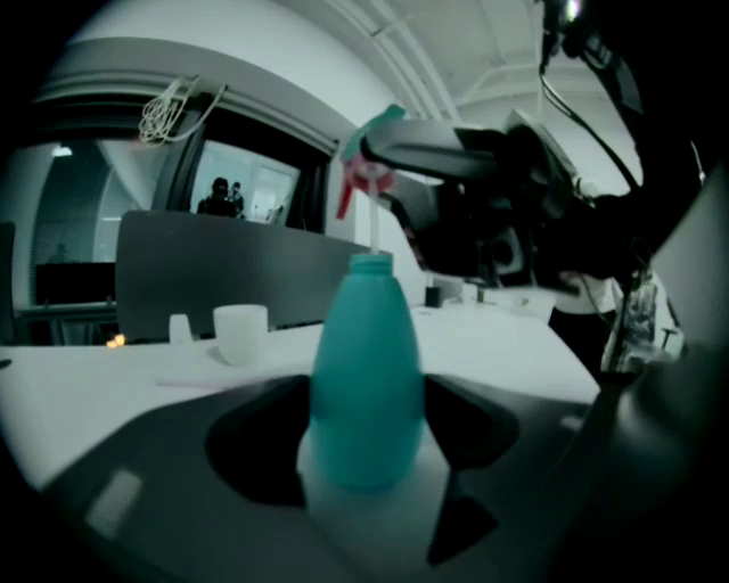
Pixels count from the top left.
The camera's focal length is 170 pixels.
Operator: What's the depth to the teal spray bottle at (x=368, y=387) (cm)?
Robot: Approximately 7.1 centimetres.
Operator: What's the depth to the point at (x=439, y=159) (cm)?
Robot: Approximately 8.1 centimetres.
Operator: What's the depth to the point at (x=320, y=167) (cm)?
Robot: Approximately 89.2 centimetres.
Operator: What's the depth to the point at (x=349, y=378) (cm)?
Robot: Approximately 7.3 centimetres.
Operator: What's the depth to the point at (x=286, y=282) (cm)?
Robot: Approximately 38.2 centimetres.
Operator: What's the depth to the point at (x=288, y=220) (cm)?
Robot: Approximately 105.1 centimetres.
